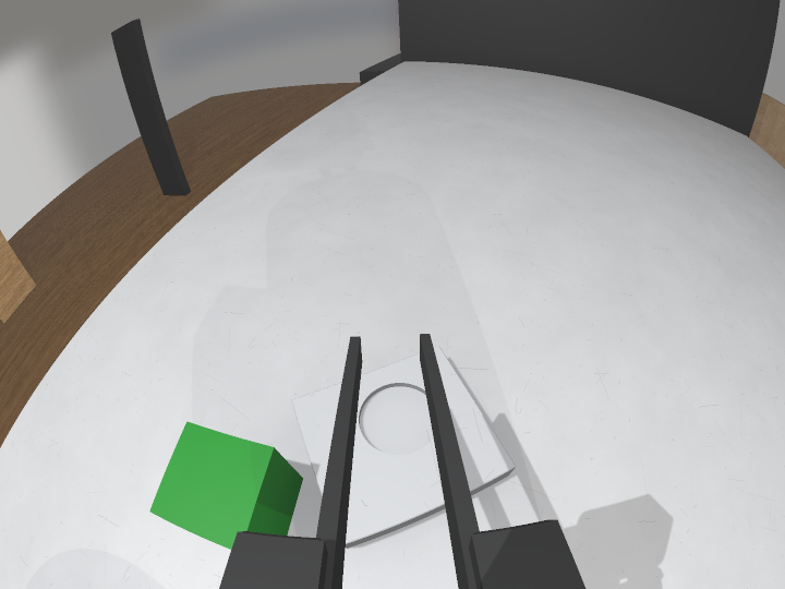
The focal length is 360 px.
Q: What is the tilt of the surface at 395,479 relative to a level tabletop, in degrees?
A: 0
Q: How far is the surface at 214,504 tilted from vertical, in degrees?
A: 90
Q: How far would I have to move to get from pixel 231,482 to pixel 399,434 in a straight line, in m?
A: 0.08
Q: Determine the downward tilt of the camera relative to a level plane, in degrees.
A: 45
